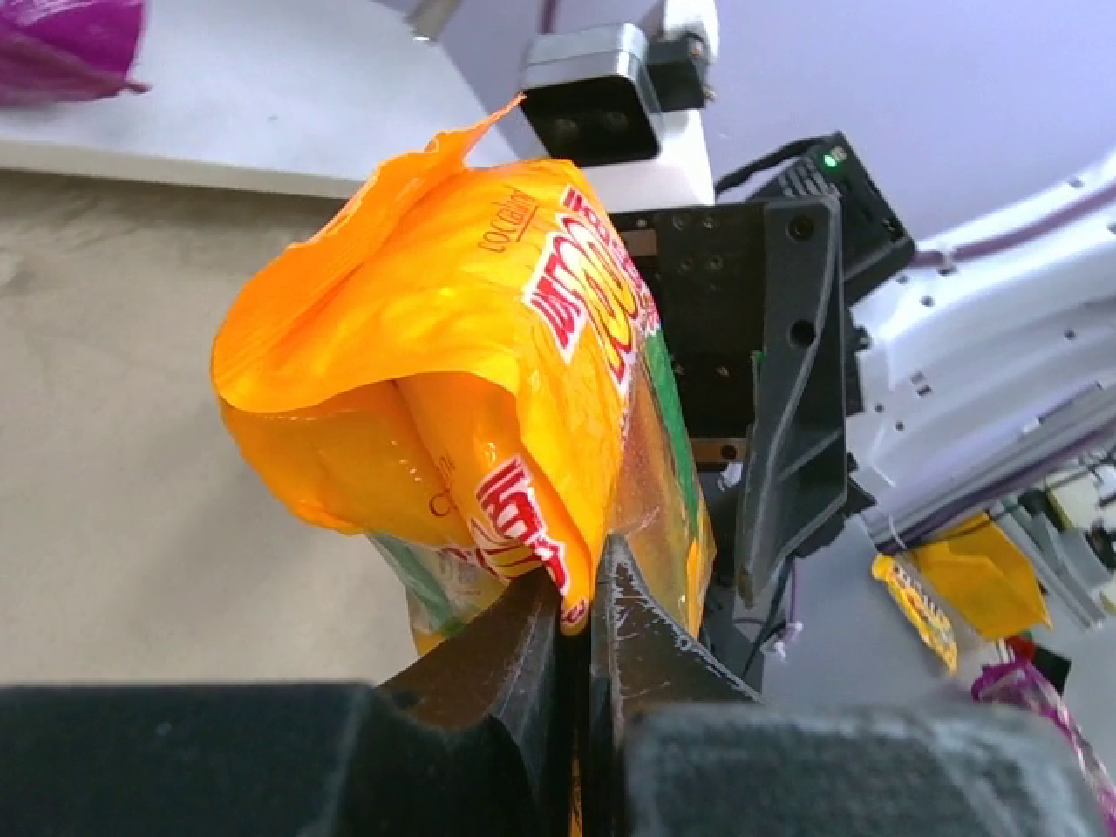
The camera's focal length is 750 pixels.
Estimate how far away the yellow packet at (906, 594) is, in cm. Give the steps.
Physical span ≈ 14.3 cm
Edges: (876, 558), (958, 656)
Span in pixels = √((958 - 876)² + (656 - 558)²) = 128 px
Depth = focal length · physical span / span in pixels = 750 · 14.3 / 128 = 83.8 cm
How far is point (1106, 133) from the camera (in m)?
0.634
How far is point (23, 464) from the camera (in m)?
0.289
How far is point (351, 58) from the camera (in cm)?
51.0
